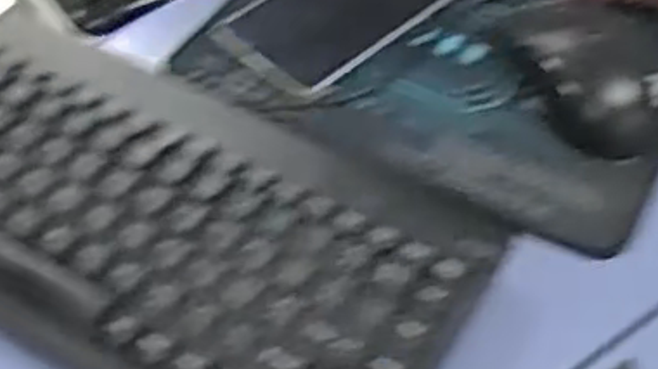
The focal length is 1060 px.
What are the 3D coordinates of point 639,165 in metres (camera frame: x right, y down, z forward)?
(0.152, -0.009, 0.513)

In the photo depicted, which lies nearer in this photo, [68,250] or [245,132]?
[68,250]

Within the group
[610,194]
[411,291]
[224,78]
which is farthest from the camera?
[224,78]

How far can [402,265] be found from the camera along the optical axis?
1.468 ft

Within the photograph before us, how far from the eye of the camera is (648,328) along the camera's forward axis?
457 mm

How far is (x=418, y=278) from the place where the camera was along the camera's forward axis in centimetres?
44.4

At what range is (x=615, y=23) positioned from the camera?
1.805ft

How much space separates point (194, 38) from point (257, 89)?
0.182 ft

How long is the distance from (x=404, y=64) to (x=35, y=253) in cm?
21.7

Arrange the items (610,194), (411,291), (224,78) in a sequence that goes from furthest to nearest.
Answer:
(224,78)
(610,194)
(411,291)

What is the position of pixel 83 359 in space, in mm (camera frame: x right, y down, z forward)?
(-97, 69, 426)

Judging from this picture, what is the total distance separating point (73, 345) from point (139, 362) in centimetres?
2.8

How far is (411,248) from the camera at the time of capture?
45.2 centimetres

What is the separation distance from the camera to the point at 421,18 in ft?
1.912

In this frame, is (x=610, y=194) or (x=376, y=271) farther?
(x=610, y=194)

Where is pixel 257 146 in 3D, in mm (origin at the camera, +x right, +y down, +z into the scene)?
(-33, -18, 493)

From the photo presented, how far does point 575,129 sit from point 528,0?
0.296ft

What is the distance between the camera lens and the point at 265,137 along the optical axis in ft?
1.656

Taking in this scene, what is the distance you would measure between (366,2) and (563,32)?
0.113 metres

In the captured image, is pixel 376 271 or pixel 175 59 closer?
pixel 376 271

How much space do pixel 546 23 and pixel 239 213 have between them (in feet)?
0.681

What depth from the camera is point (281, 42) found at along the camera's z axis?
0.579m

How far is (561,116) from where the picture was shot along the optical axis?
1.735ft
